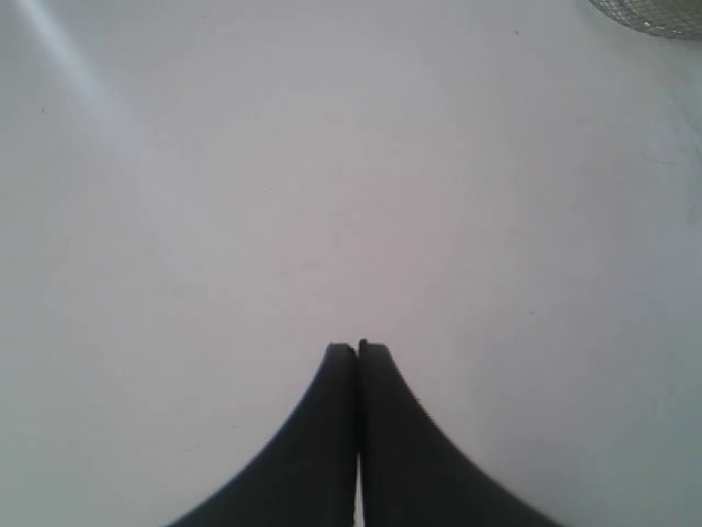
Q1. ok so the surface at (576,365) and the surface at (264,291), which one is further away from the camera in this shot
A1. the surface at (264,291)

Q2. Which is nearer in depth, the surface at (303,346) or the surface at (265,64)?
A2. the surface at (303,346)

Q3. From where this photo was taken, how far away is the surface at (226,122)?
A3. 37.1 centimeters

